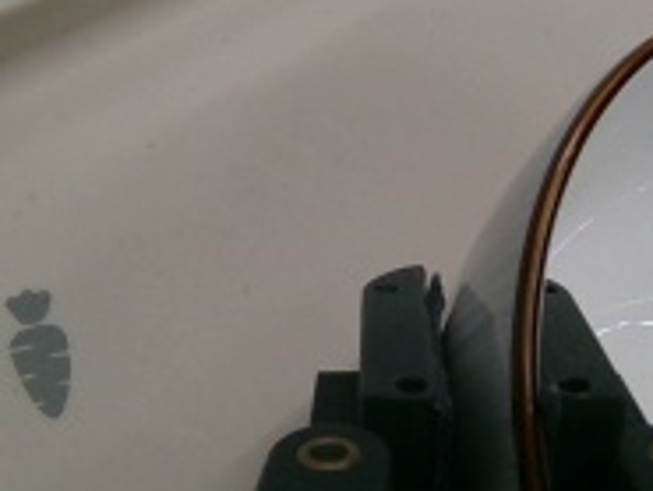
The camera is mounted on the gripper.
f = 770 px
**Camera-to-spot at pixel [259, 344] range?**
0.130 m.

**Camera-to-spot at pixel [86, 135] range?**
0.136 m.

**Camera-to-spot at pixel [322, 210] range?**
0.142 m.

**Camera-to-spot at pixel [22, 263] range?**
0.125 m.

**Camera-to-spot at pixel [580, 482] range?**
0.070 m.

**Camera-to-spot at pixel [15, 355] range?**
0.120 m.

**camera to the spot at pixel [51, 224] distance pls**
0.129 m.

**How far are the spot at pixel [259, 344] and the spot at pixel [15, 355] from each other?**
0.038 m.

